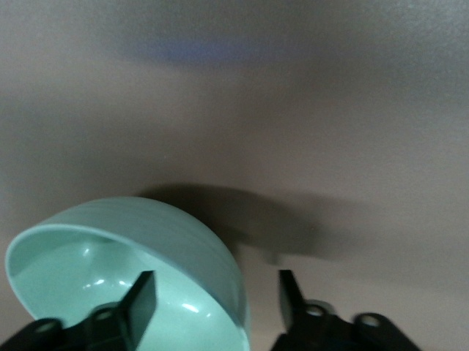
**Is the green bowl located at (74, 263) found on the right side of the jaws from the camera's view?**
Nope

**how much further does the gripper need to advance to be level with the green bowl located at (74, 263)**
0.019 metres

